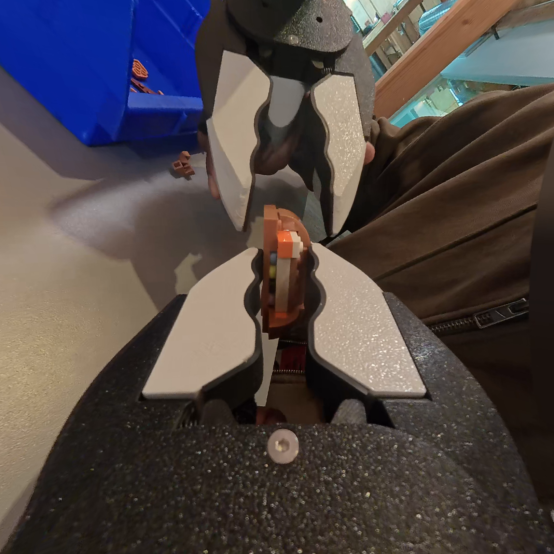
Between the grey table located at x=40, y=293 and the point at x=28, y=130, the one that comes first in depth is the grey table located at x=40, y=293.
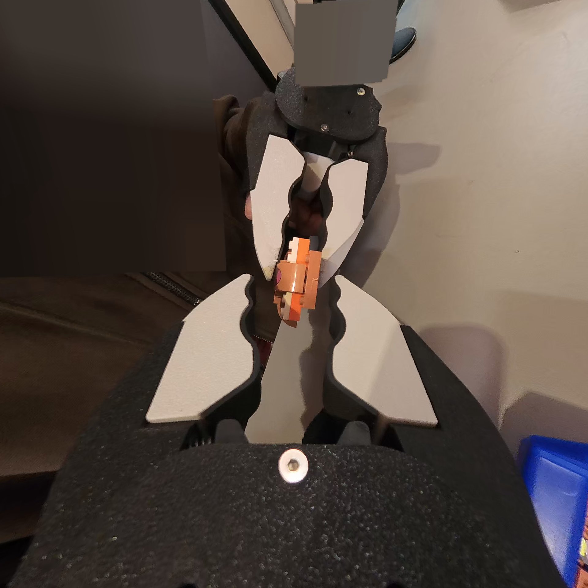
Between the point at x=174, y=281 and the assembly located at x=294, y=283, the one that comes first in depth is the assembly located at x=294, y=283.
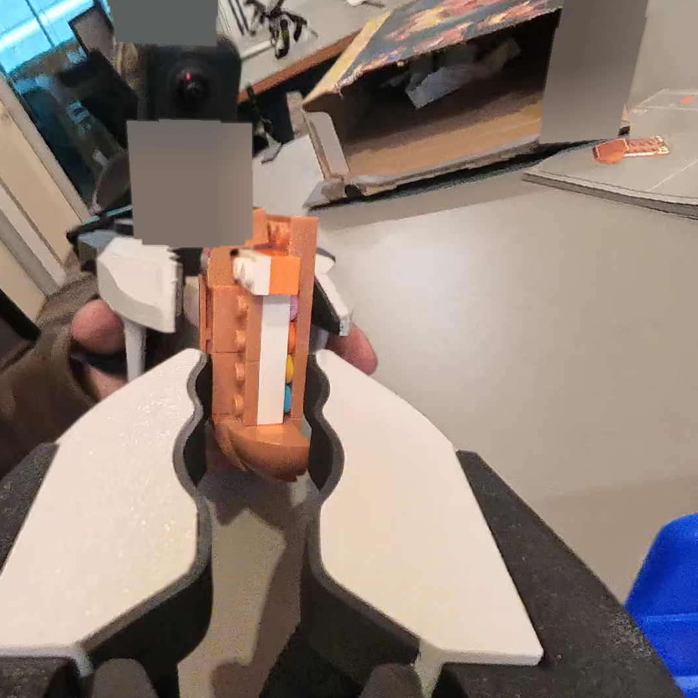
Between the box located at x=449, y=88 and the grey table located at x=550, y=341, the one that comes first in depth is the grey table.
